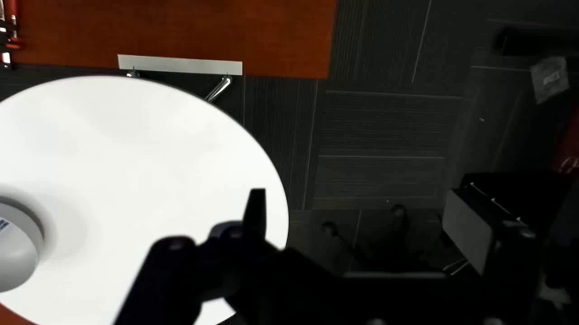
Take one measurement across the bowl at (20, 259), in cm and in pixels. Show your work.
Actual size ~ 13.0 cm
Opposite edges: (21, 211), (21, 285)
Size in pixels = 285 - 211 = 74 px
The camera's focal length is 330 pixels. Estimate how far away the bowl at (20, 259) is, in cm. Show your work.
Depth = focal length * actual size / size in pixels = 330 * 13.0 / 74 = 58.0 cm
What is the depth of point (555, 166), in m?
2.029
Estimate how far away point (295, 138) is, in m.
1.720
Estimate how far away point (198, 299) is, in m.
0.115
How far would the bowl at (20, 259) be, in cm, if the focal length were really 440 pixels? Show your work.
Depth = focal length * actual size / size in pixels = 440 * 13.0 / 74 = 77.3 cm
